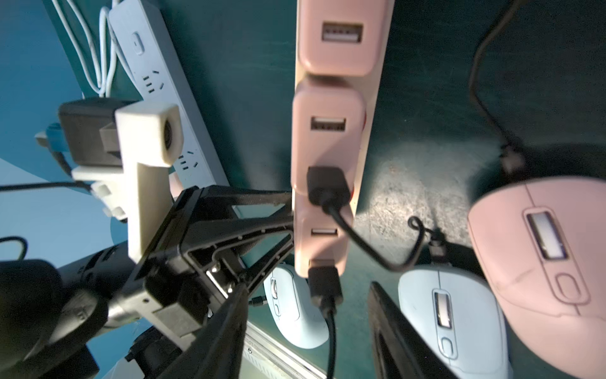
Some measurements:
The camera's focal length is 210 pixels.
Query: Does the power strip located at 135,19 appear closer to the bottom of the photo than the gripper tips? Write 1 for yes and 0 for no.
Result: 0
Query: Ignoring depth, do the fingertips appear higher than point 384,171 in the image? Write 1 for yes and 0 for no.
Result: 0
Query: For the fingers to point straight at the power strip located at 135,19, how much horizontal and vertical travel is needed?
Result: Left: 6.9 inches, up: 5.0 inches
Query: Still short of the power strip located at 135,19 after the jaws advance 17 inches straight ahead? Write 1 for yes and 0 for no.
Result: 0
